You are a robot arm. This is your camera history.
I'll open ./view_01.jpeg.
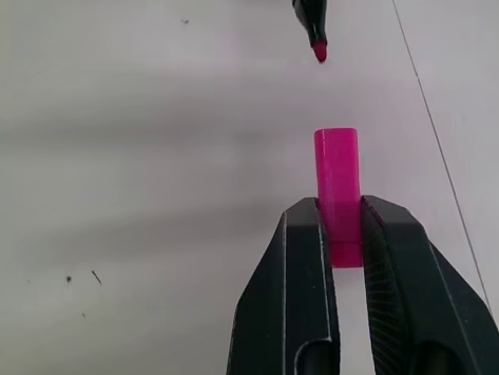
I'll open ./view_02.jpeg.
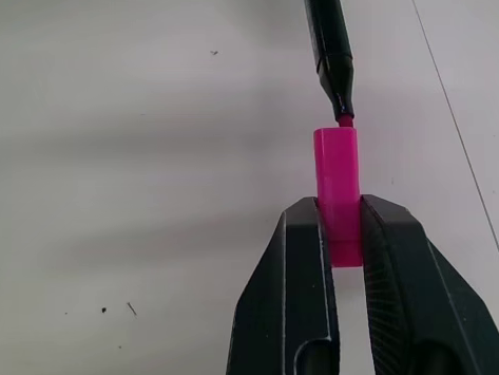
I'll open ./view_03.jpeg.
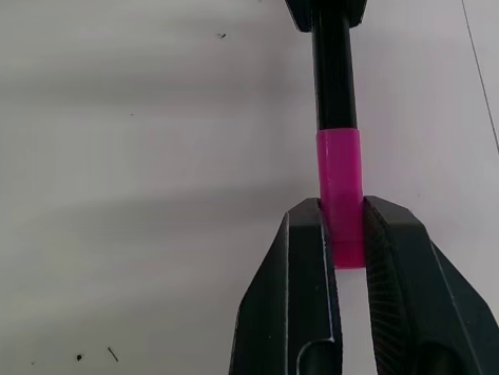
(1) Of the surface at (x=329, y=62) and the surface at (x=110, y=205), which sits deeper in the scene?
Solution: surface at (x=110, y=205)
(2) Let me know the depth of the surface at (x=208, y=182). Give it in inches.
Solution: 6.6
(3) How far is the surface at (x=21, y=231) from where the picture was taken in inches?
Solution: 5.6
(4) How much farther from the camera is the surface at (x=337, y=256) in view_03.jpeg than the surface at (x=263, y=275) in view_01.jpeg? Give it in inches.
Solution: 1.0
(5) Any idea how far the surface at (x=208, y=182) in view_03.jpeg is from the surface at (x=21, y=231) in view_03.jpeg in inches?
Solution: 2.6
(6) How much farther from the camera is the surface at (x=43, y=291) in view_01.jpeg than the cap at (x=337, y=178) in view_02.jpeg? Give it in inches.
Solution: 2.3
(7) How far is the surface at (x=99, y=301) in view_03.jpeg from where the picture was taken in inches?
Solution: 5.8
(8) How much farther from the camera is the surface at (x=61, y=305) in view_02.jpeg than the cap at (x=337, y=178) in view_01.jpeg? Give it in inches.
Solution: 2.5
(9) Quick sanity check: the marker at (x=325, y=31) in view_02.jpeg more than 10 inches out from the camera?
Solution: no
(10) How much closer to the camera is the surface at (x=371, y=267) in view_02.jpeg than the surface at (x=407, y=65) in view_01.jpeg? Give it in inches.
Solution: 8.9
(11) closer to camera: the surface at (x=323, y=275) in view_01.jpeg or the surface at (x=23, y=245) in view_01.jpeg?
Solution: surface at (x=323, y=275) in view_01.jpeg
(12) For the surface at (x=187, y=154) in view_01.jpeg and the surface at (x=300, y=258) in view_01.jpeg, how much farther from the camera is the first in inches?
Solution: 4.9
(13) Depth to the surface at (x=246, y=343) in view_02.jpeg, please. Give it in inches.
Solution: 2.4
